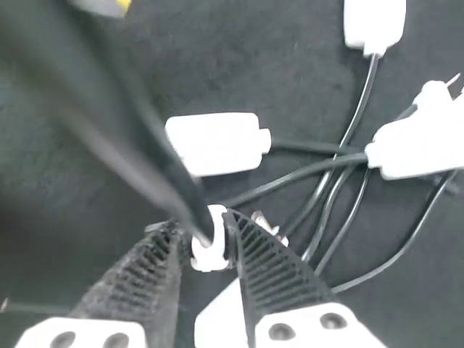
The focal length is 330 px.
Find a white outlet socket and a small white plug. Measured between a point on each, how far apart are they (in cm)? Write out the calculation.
White outlet socket: pixel (218, 143), depth ≈ 17.3 cm
Small white plug: pixel (209, 249), depth ≈ 12.0 cm
Offset across the image ≈ 4.3 cm
Depth offset = 17.3 − 12.0 = 5.3 cm
Straight-line distance = √(offset across the image² + depth offset²) = √(4.3² + 5.3²) = 6.8 cm
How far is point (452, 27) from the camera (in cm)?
21.7
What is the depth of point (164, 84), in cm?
18.7
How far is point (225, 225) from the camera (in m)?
0.12
